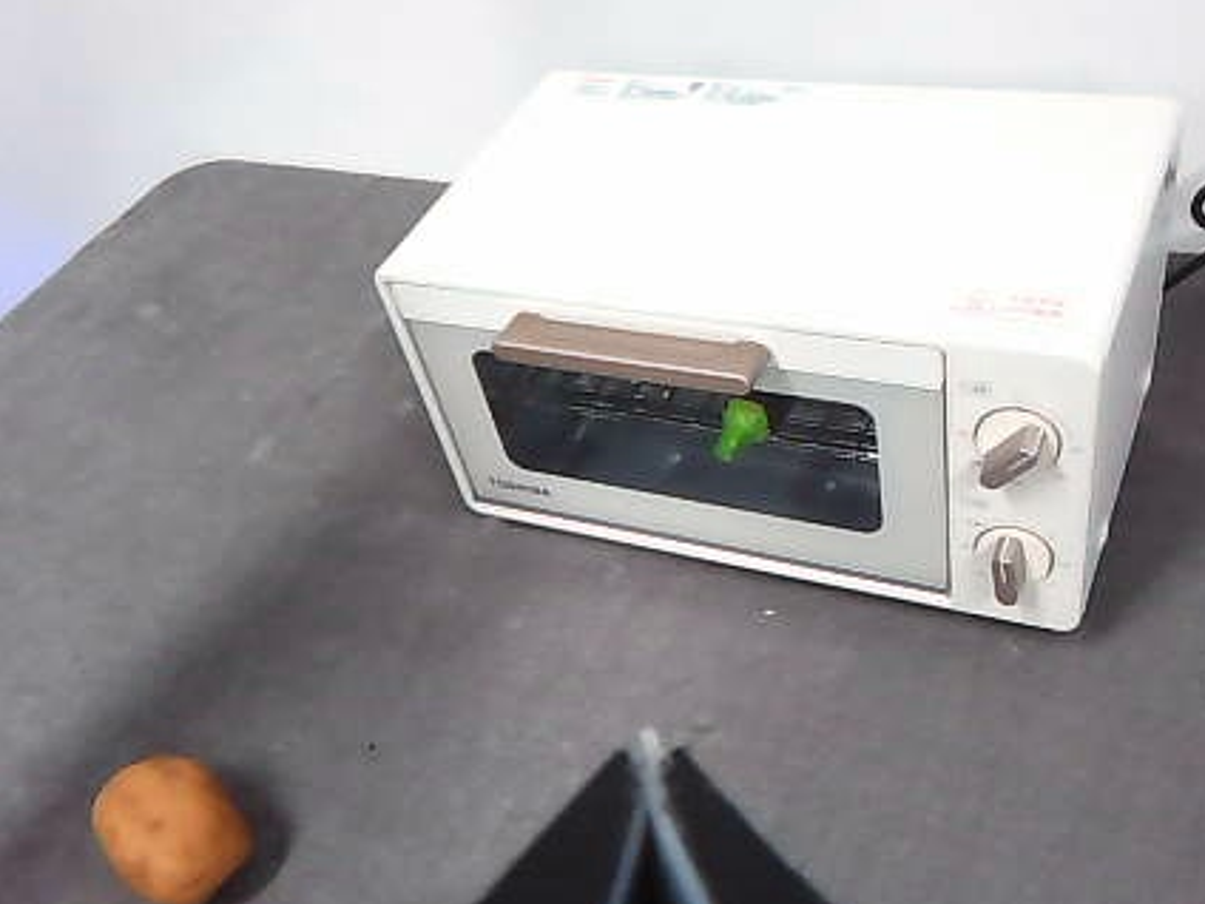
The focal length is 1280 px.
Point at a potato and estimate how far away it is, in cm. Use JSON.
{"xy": [171, 834], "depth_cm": 62.1}
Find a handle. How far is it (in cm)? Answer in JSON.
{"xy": [538, 339], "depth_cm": 61.8}
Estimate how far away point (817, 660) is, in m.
0.693
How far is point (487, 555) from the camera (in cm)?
78.9
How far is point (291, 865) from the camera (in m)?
0.659
